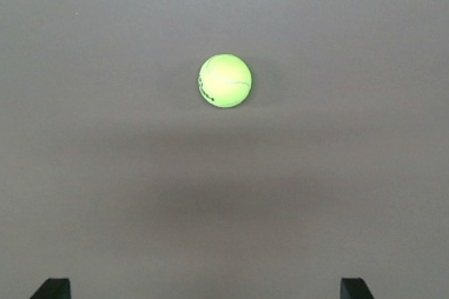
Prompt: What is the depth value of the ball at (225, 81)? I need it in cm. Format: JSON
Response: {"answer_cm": 54.1}

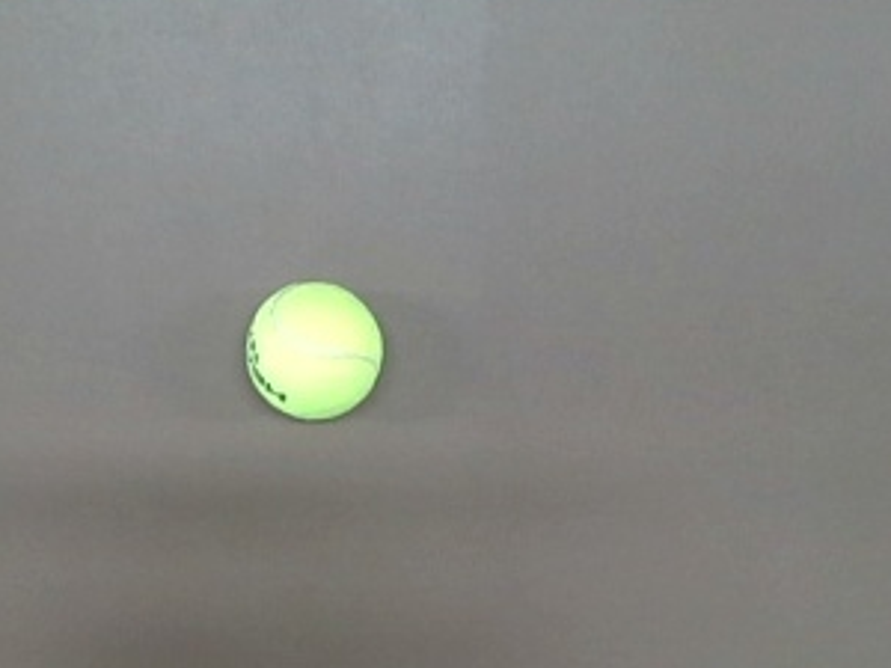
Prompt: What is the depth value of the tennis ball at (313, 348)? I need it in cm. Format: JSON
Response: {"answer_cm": 52.9}

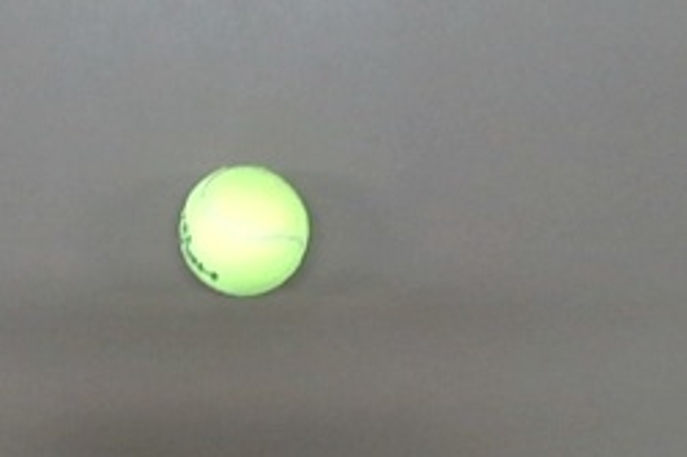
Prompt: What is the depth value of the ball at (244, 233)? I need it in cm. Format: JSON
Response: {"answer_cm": 51.7}

